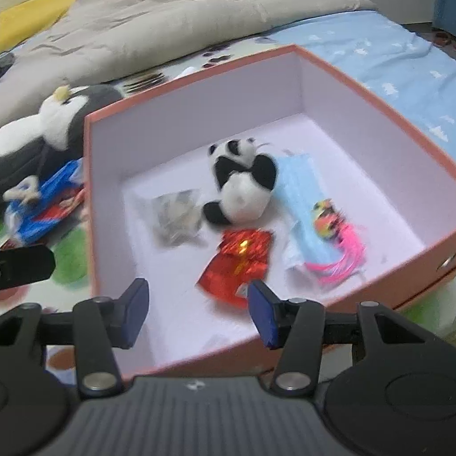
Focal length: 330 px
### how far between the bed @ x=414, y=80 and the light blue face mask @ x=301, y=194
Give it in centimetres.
37.7 centimetres.

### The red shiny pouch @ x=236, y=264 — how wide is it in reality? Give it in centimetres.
5.6 centimetres.

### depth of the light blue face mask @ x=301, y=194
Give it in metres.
0.376 metres.

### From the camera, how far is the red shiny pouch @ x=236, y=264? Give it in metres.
0.328 metres.

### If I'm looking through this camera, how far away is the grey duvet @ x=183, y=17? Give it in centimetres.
66.3 centimetres.

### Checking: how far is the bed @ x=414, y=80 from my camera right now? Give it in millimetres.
485 millimetres.

